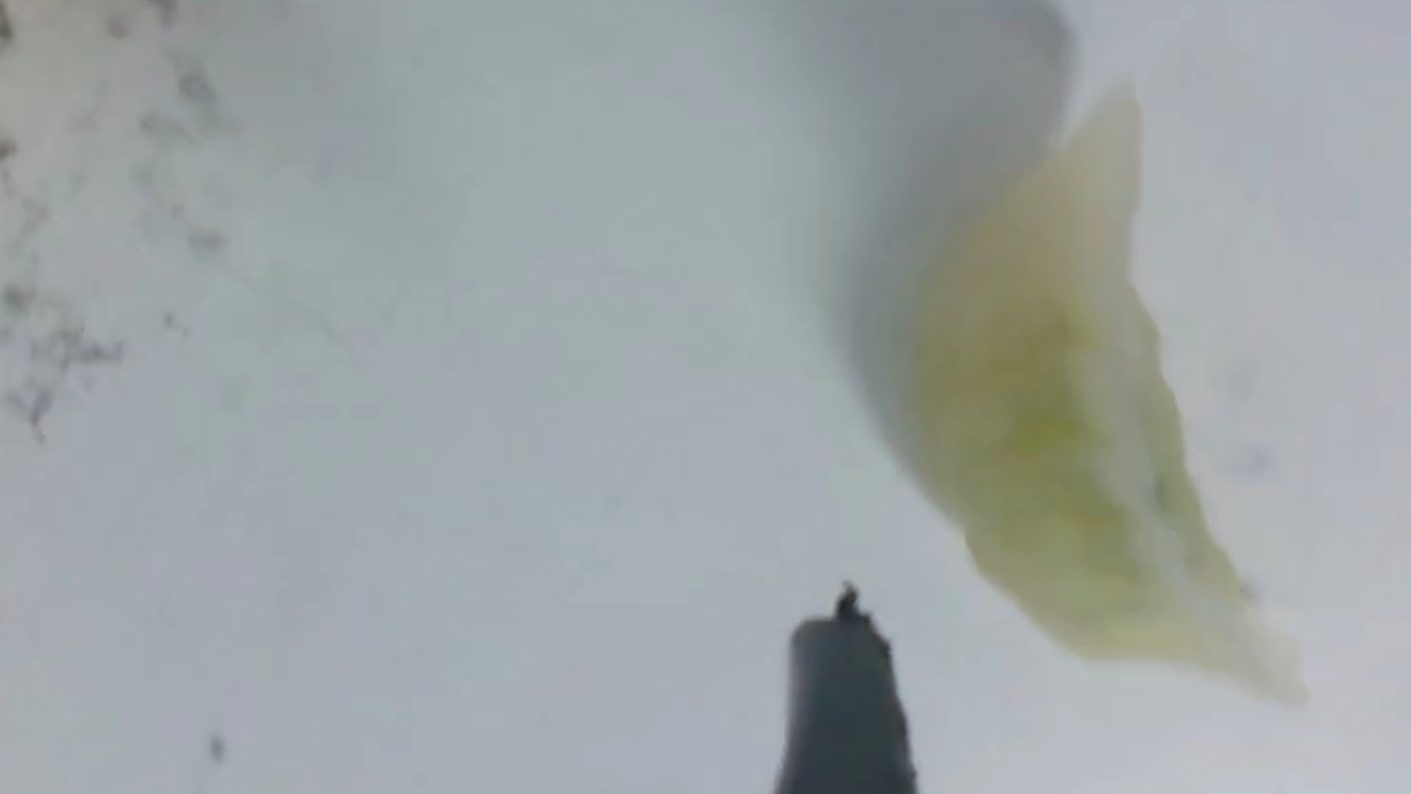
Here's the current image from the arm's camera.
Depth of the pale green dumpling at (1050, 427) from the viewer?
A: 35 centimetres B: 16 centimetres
B

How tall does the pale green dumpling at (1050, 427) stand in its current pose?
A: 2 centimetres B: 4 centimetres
A

